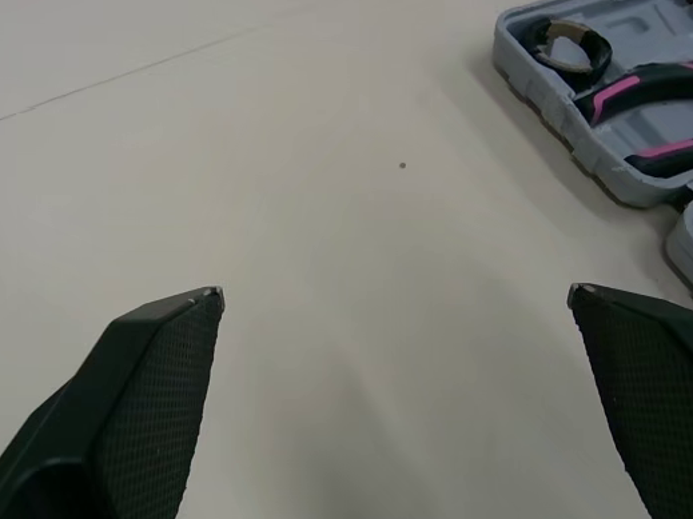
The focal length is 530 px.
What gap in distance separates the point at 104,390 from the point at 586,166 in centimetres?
20.5

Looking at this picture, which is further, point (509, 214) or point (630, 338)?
point (509, 214)

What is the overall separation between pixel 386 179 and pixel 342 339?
7.3 centimetres

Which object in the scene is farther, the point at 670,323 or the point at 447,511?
the point at 447,511

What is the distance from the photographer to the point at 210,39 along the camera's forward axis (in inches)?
10.55

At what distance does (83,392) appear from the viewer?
2.48 inches

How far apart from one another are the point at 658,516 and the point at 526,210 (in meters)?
0.147

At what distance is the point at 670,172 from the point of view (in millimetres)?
202

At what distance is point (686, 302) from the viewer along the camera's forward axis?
0.596 feet

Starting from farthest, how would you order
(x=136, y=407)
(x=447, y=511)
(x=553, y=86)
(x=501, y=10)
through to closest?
(x=501, y=10) → (x=553, y=86) → (x=447, y=511) → (x=136, y=407)

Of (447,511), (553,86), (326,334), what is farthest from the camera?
(553,86)

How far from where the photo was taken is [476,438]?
0.155 meters

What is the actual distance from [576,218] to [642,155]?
0.125 feet

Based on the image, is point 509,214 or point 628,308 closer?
point 628,308

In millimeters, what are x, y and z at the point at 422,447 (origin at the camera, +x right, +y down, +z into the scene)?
(23, 56, 157)

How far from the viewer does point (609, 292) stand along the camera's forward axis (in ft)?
0.302

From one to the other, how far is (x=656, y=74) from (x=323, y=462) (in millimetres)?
209

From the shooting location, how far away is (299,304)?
0.600 ft

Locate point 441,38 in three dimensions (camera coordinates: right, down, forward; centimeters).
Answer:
(4.7, -11.1, 25.9)

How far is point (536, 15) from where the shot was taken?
0.255 m

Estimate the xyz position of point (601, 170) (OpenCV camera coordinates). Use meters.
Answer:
(0.103, -0.036, 0.208)

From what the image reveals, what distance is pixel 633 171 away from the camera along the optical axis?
0.649ft

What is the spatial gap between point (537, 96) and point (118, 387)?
0.222m
